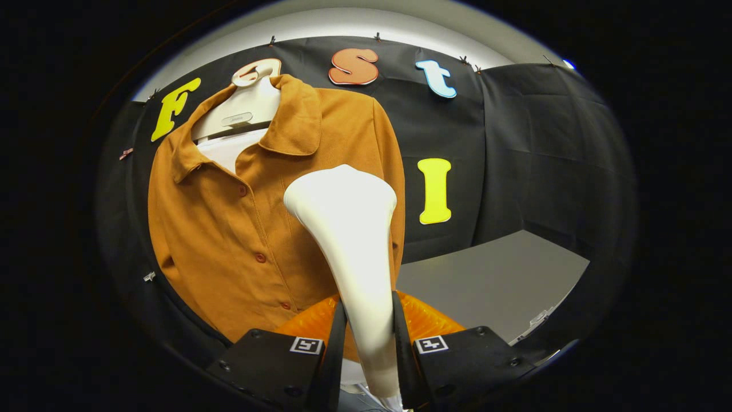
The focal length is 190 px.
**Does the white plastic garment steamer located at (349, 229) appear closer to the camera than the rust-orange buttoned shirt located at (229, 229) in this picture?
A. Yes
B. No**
A. Yes

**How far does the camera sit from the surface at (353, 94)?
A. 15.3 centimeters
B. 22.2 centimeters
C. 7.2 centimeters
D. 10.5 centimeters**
B. 22.2 centimeters

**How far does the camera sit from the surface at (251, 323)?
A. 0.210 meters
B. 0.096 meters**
A. 0.210 meters

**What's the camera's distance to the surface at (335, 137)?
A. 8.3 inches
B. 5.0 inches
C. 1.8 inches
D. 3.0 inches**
A. 8.3 inches

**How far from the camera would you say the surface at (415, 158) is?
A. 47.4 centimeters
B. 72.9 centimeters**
B. 72.9 centimeters

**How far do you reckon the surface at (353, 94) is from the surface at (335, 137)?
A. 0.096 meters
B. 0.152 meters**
A. 0.096 meters

